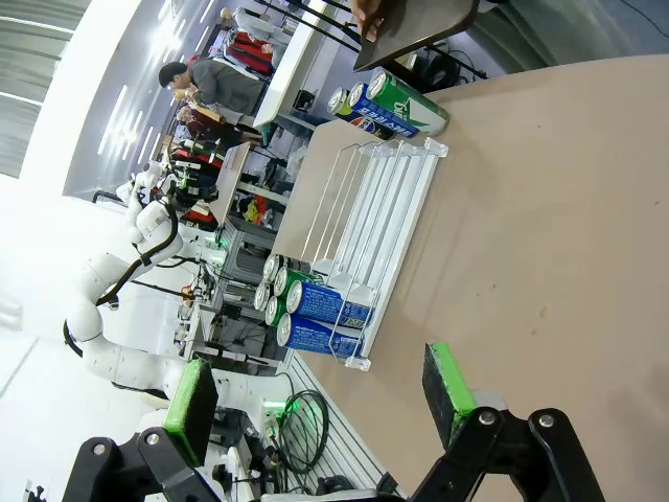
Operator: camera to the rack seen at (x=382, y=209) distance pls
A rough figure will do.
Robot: The depth is 0.7 metres.
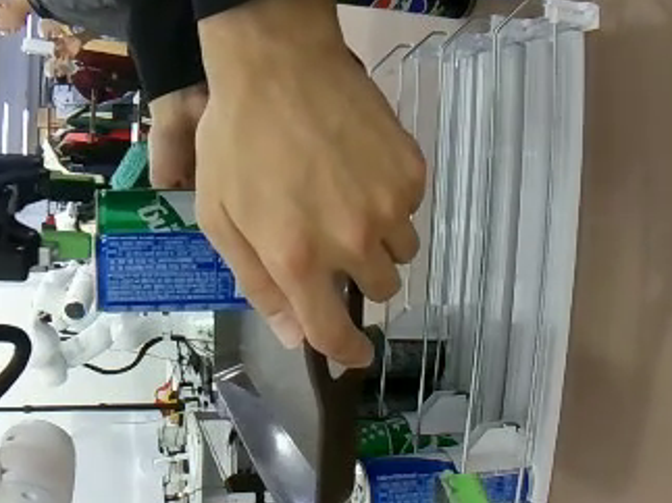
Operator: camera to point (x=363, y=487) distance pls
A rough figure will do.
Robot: The depth is 0.5 metres.
